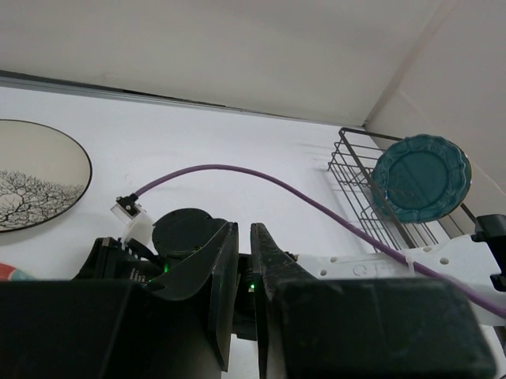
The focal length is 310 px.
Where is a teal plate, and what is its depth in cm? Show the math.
Location: (422, 173)
Opposite edges: (402, 140), (448, 214)
Size in the image = sqrt((448 - 402)^2 + (214 - 140)^2) = 87 px
Physical size: about 19.7 cm
Depth = focal length * physical size / size in the image = 310 * 19.7 / 87 = 70.2 cm
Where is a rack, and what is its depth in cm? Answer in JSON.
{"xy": [350, 169], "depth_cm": 79.7}
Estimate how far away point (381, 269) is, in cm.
27.7
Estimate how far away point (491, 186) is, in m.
0.750
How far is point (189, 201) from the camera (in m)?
0.532
